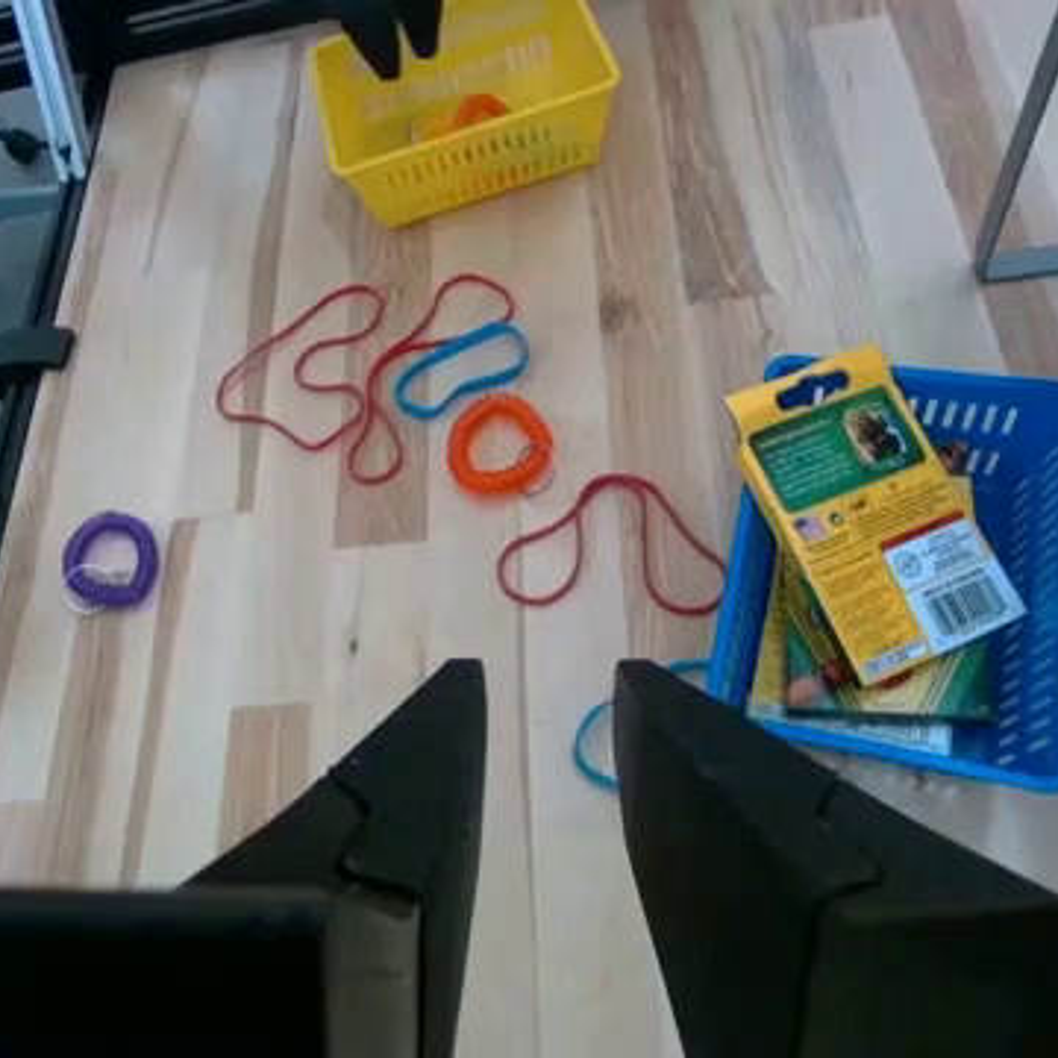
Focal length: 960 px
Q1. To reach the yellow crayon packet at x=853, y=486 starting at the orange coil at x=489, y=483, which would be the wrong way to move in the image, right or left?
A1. left

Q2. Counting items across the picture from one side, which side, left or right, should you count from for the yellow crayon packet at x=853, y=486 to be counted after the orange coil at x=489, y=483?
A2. left

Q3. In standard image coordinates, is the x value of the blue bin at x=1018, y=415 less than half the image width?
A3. no

